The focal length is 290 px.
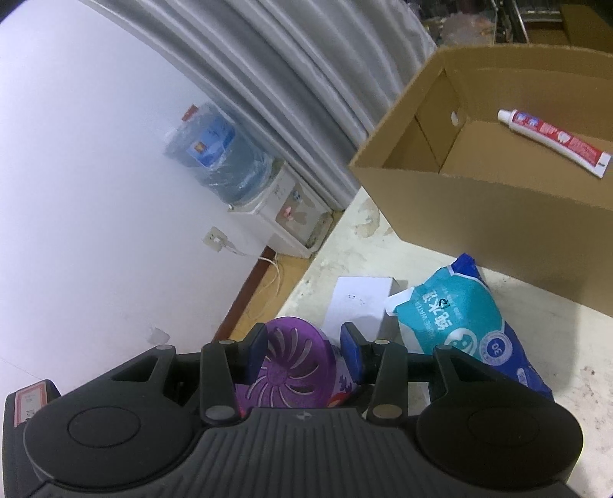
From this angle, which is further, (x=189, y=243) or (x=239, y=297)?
(x=239, y=297)

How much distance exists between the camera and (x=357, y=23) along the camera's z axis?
1.436 ft

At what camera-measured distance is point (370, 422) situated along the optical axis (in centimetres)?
5.6

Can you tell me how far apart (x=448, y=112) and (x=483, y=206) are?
7.73 inches

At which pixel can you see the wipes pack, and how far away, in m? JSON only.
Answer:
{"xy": [459, 318], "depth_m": 0.154}

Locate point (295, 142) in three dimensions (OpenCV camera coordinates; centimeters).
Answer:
(-4.4, -38.4, 88.1)

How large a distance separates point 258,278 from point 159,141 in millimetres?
734

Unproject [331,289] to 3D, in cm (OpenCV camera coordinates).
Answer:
(2.4, 3.0, 31.0)

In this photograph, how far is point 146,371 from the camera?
7.0 centimetres

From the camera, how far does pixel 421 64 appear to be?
20.92 inches

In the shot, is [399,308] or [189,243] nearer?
[399,308]

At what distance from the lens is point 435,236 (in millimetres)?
229

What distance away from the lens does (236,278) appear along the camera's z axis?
124.2cm

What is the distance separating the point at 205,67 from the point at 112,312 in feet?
3.02

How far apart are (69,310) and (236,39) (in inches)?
40.60

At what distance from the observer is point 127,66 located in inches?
25.09

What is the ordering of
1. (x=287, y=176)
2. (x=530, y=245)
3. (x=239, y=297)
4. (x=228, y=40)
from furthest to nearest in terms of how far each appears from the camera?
(x=239, y=297) → (x=287, y=176) → (x=228, y=40) → (x=530, y=245)

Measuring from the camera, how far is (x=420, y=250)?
26.5 cm
